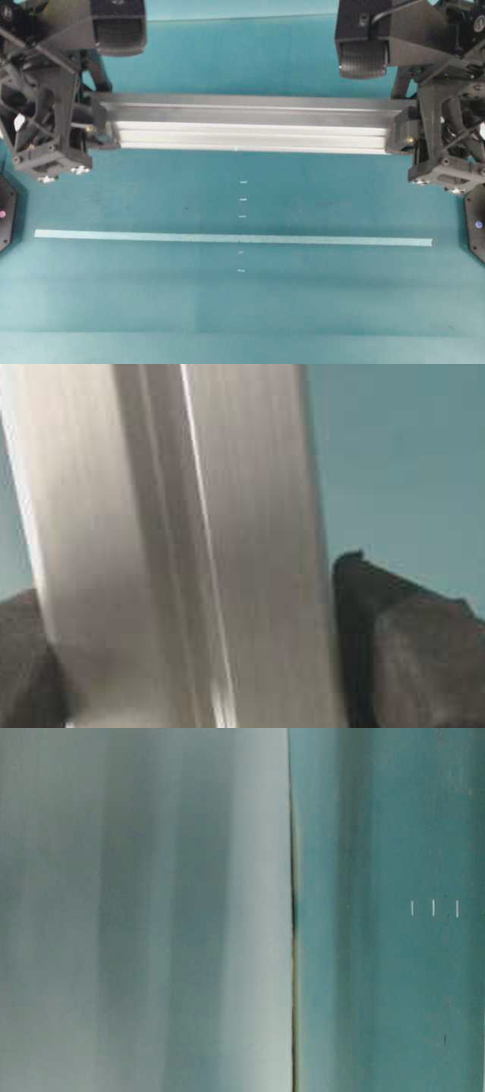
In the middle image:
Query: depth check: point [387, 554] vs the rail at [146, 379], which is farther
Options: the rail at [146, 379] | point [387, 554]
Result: point [387, 554]
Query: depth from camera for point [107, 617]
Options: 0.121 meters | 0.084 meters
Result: 0.121 meters
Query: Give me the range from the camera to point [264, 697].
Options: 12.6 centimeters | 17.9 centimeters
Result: 12.6 centimeters
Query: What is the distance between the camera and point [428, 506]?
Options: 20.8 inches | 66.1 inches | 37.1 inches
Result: 20.8 inches
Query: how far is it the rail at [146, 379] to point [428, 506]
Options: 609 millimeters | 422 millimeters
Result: 422 millimeters
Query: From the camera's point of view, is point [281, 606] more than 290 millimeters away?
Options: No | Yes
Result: No
